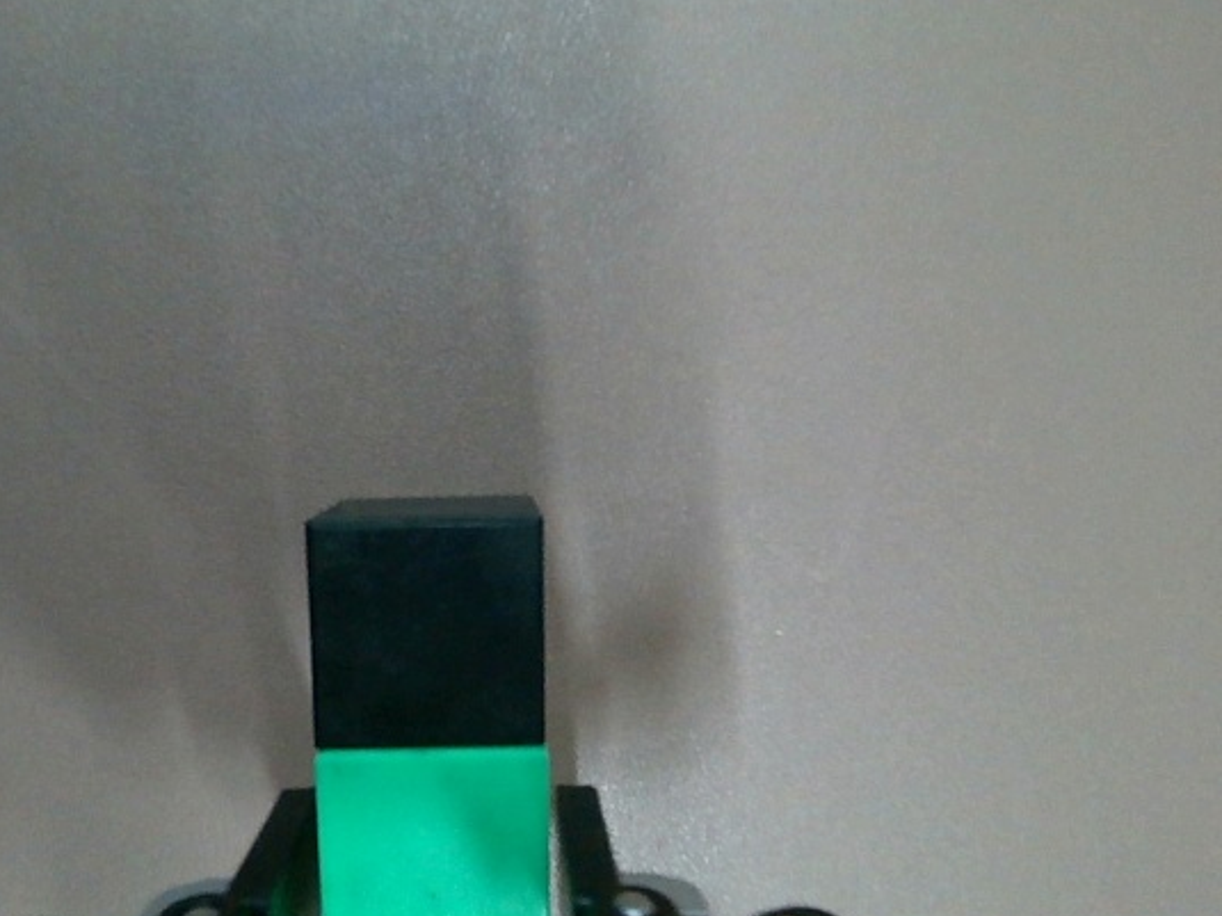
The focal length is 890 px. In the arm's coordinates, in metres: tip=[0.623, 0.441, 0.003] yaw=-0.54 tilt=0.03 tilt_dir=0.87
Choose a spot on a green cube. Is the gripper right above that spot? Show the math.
Green cube: at (437, 853)
Going straight down, the gripper lands at: (438, 832)
Offset right in the picture ≈ 0.002 m
Offset up in the picture ≈ 0.012 m, after correcting for the viewing angle (in raw pixels, the point is below the landing spot)
Picture right, in the arm's axes = (cos(yaw), sin(yaw)) = (cos(-0.54), sin(-0.54)) = (0.858, -0.514)
Picture up, in the arm's axes = (-sin(yaw), cos(yaw)) = (0.514, 0.858)
Move = offset right × picture right + offset up × picture up = 0.002 × (0.858, -0.514) + 0.012 × (0.514, 0.858) = (0.008, 0.009) m
New position = tip + move = (0.623, 0.441) + (0.008, 0.009) = (0.631, 0.450) m
Distance to move = √(0.008² + 0.009²) = 0.012 m
Lined up (within 0.02 m)? 0.012 < 0.02, so yes
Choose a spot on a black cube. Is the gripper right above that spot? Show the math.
Black cube: at (428, 620)
Going straight down, the gripper lands at: (438, 832)
Offset right in the picture ≈ 0.001 m
Offset up in the picture ≈ 0.047 m
Picture right, in the arm's axes = (cos(yaw), sin(yaw)) = (cos(-0.54), sin(-0.54)) = (0.858, -0.514)
Picture up, in the arm's axes = (-sin(yaw), cos(yaw)) = (0.514, 0.858)
Move = offset right × picture right + offset up × picture up = 0.001 × (0.858, -0.514) + 0.047 × (0.514, 0.858) = (0.025, 0.040) m
New position = tip + move = (0.623, 0.441) + (0.025, 0.040) = (0.648, 0.481) m
Distance to move = √(0.025² + 0.040²) = 0.047 m
Lined up (within 0.02 m)? 0.047 ≥ 0.02, so no
